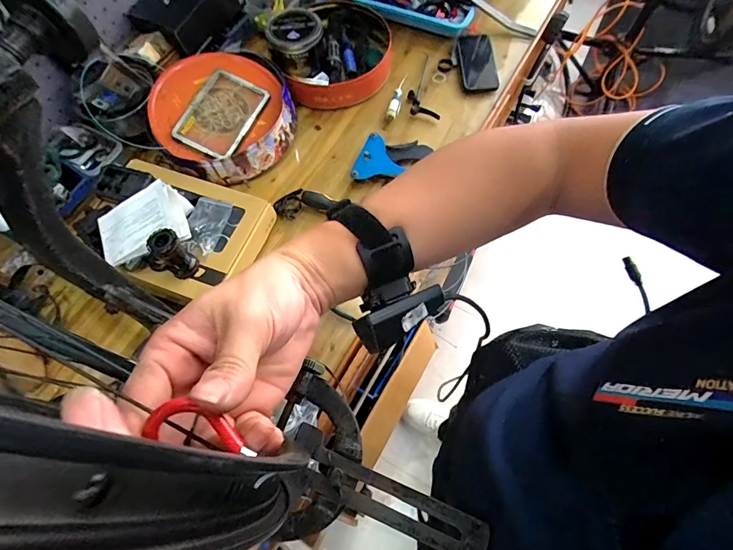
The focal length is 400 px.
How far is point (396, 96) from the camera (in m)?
0.87
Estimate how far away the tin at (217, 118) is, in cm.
83.0
